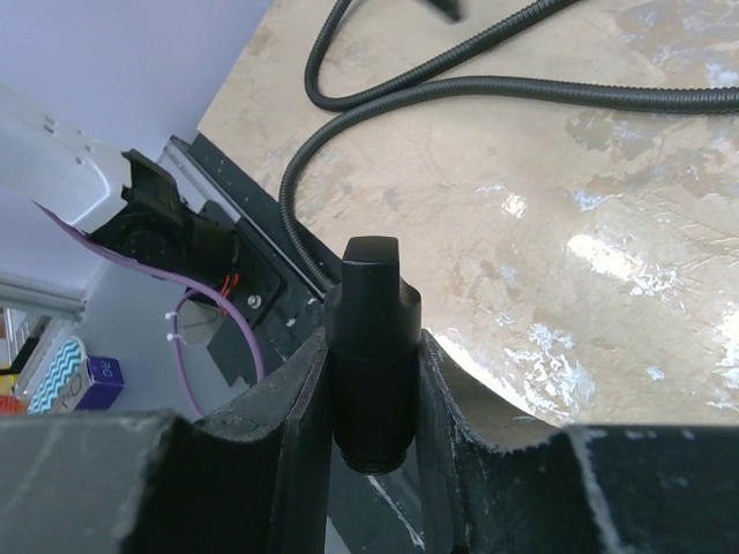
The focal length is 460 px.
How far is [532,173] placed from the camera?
32.5 cm

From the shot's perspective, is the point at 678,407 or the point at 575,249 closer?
the point at 678,407

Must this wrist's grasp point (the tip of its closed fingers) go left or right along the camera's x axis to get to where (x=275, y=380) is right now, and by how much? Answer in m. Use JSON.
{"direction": "left", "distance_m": 0.021}

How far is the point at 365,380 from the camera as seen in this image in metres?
0.116

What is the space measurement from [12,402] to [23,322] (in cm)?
34.4

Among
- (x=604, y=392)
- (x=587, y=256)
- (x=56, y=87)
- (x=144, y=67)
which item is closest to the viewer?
(x=604, y=392)

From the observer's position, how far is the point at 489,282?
32.2cm

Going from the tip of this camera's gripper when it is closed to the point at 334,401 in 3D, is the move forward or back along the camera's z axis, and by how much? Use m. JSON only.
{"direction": "back", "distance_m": 0.025}

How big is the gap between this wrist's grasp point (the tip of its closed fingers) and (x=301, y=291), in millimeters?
285

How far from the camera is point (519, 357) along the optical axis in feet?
0.970

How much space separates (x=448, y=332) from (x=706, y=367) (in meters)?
0.154

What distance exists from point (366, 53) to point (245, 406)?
0.470 metres

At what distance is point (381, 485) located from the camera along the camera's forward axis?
0.319m

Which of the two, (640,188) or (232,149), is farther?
(232,149)

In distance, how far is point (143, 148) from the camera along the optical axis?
66.4 cm

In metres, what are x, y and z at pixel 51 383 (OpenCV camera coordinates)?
(-0.458, 0.139, 0.628)

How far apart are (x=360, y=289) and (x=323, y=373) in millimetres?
21

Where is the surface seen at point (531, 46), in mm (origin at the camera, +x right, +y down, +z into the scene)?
(121, -187, 355)

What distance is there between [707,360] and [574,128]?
172mm

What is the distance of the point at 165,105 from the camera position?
648 millimetres

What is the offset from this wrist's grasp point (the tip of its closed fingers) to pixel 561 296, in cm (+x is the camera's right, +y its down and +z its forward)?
(11.8, -1.0, 14.0)

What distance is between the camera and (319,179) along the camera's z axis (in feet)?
1.513

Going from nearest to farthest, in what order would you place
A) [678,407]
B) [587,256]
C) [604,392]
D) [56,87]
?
[678,407] < [604,392] < [587,256] < [56,87]

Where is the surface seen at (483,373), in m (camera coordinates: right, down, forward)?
(0.070, 0.060, 0.307)

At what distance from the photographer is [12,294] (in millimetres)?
624

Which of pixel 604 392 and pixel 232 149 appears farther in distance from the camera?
pixel 232 149
